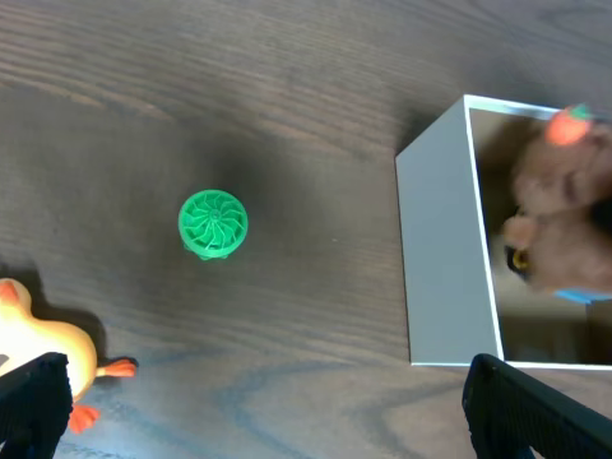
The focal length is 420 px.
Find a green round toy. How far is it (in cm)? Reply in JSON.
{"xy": [212, 212], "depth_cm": 30.7}
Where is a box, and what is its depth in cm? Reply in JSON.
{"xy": [476, 310], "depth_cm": 25.8}
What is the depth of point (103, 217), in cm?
31.9
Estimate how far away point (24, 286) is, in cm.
29.3
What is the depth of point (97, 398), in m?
0.282
